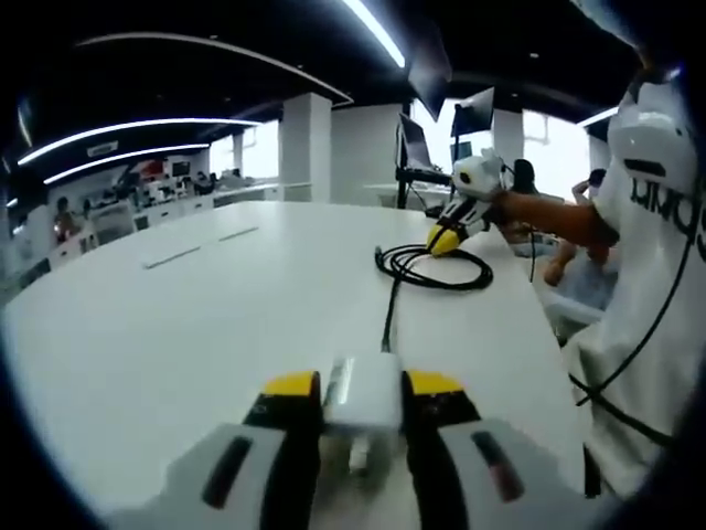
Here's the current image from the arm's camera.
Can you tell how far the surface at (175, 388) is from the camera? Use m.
Maybe 0.11 m.
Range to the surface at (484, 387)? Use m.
Maybe 0.13 m.
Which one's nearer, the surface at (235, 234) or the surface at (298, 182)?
It looks like the surface at (235, 234) is nearer.
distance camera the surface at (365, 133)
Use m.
I'd estimate 4.76 m.
